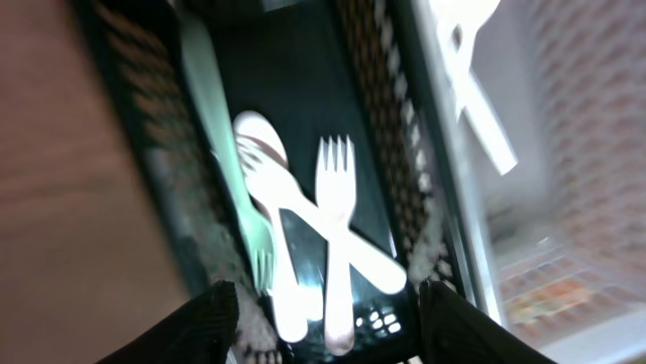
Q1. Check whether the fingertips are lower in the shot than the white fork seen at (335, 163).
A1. Yes.

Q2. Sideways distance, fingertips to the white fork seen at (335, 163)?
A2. Right 0.3 in.

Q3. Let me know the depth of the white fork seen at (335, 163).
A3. 8.5 in.

